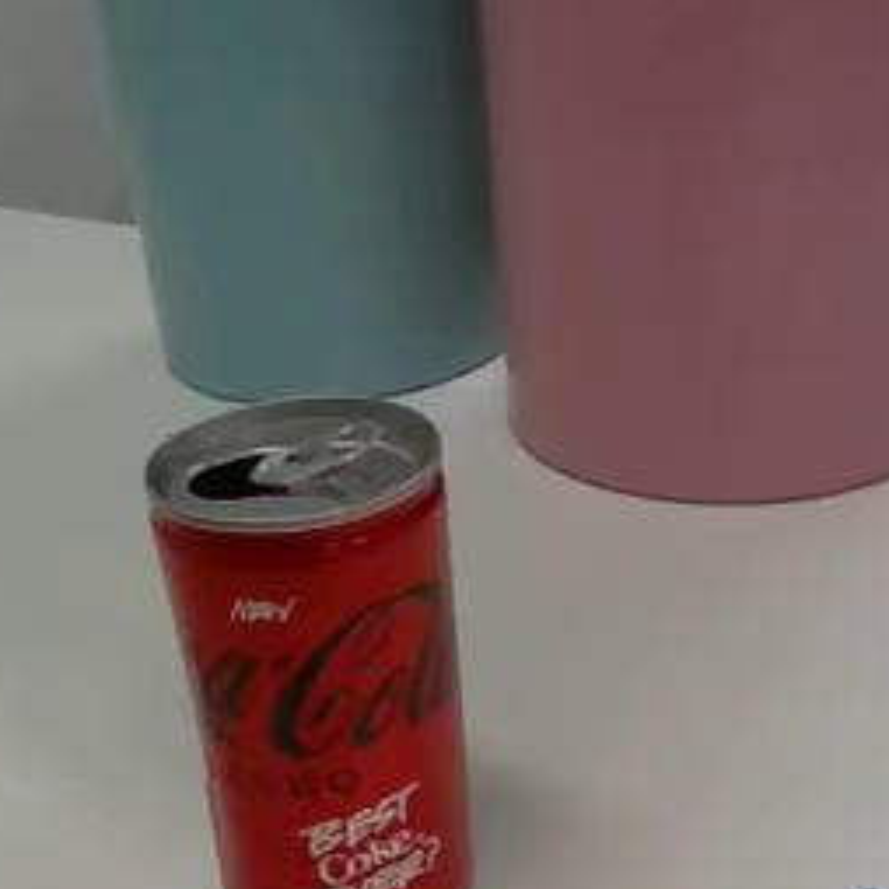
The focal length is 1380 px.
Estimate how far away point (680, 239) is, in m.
0.389
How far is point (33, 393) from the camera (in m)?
0.568
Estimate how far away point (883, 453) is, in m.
0.421
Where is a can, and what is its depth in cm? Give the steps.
Location: (309, 691)
Edge pixels: (197, 707), (457, 670)
Size in pixels = sqrt((457 - 197)^2 + (707 - 670)^2) = 263 px
Physical size: about 4.7 cm
Depth = focal length * physical size / size in pixels = 1380 * 4.7 / 263 = 24.7 cm
